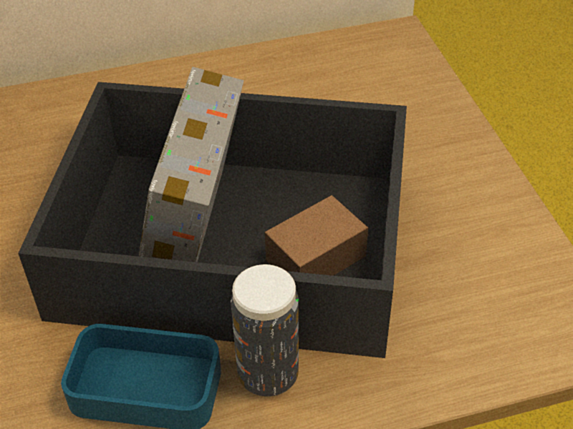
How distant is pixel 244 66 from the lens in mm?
1370

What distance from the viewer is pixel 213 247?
110.7 centimetres

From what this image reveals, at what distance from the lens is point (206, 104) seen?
3.405 ft

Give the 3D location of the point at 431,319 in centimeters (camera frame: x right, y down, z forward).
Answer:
(16.8, 12.3, 102.9)

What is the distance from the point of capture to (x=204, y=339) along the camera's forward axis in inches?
37.98

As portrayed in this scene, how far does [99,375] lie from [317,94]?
1.824 ft

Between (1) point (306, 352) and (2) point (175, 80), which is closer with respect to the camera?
(1) point (306, 352)

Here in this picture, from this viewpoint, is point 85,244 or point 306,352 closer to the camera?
point 306,352

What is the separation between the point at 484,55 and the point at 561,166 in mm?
552

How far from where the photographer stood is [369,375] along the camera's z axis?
3.207ft

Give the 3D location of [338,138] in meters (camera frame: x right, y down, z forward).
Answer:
(0.067, -0.099, 1.150)

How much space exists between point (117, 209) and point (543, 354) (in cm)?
55.7

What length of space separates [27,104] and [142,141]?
226mm

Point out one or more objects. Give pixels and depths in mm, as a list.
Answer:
- box [317,240]: 1042 mm

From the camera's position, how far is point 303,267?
1018 mm

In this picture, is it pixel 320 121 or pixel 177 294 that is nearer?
pixel 177 294

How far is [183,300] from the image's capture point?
968 millimetres

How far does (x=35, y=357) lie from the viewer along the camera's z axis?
100.0cm
